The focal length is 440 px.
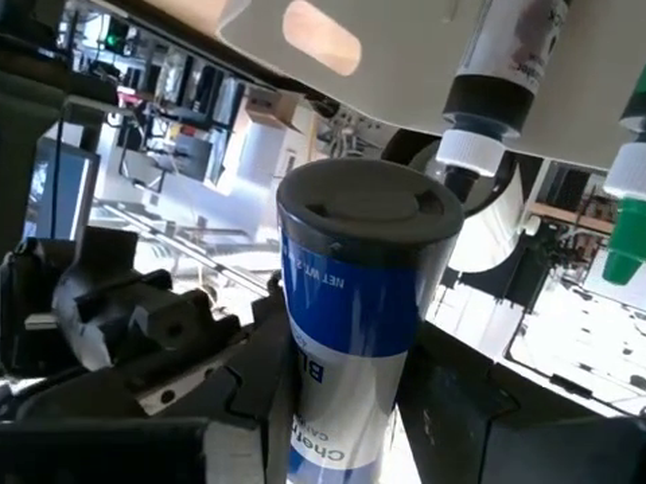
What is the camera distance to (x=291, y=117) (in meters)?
5.807

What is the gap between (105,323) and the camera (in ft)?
0.652

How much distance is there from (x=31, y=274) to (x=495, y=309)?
3.526 metres

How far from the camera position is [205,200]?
543.3 cm

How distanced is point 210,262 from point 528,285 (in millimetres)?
3132

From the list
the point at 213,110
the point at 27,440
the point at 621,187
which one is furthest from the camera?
the point at 213,110

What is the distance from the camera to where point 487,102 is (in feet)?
0.611

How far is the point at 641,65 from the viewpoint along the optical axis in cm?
18.7

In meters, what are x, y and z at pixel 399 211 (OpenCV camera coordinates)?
(0.012, -0.005, 0.073)

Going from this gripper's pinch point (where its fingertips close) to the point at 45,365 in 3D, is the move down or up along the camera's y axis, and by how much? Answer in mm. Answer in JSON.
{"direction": "down", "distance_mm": 59}

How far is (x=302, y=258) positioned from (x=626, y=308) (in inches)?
153.78

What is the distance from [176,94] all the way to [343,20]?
511.4cm

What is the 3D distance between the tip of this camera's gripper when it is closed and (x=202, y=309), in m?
0.109

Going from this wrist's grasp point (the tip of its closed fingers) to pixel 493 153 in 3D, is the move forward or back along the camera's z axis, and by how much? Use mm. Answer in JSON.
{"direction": "forward", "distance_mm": 83}

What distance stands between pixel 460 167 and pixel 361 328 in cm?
14.7

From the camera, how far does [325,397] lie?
84 mm

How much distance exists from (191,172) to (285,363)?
5391 mm

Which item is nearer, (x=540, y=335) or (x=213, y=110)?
(x=540, y=335)

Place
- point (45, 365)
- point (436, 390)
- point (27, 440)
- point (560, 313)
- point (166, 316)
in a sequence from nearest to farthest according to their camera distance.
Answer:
point (27, 440), point (436, 390), point (166, 316), point (45, 365), point (560, 313)

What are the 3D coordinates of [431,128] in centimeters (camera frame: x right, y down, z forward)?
(5.9, -6.2, 24.4)

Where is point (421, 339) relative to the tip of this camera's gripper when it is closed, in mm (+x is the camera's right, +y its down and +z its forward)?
(16, -1, -22)

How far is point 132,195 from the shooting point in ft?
17.215

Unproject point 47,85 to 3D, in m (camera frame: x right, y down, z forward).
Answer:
(-0.291, -0.166, 0.443)

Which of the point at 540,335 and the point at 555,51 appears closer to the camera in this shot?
the point at 555,51

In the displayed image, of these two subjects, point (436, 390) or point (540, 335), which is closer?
point (436, 390)

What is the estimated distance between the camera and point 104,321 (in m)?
0.200

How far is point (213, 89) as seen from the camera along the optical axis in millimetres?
4864
